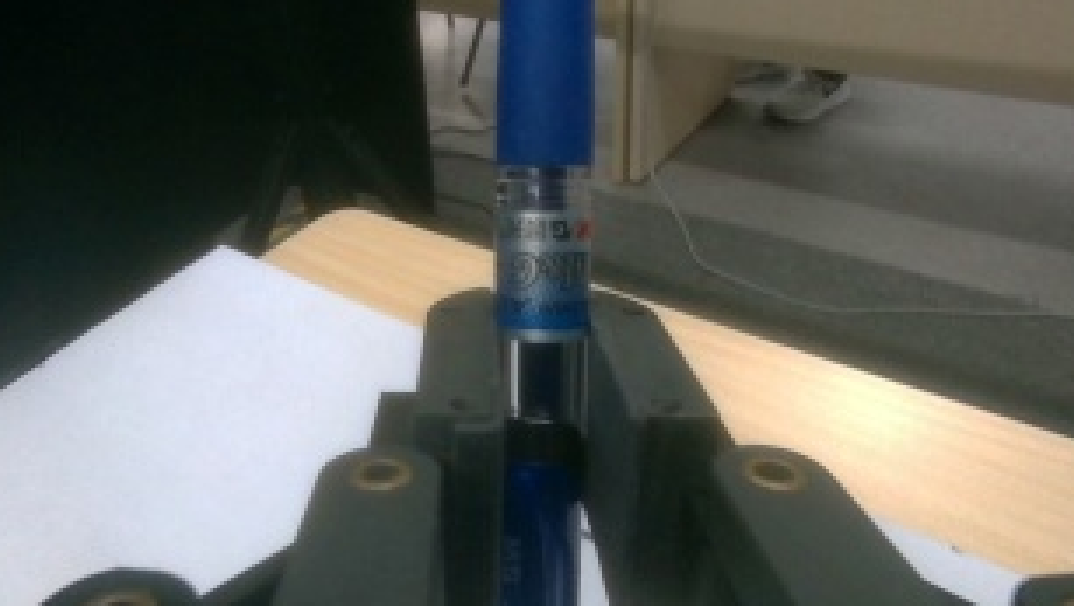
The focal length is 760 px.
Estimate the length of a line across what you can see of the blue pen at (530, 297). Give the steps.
Actual span: about 1.1 cm
Edge pixels: (498, 297), (586, 298)
Apparent span = sqrt((586 - 498)^2 + (298 - 297)^2) = 88 px
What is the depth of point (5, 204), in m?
0.849
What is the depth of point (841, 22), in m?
1.325
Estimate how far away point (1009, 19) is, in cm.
118.1
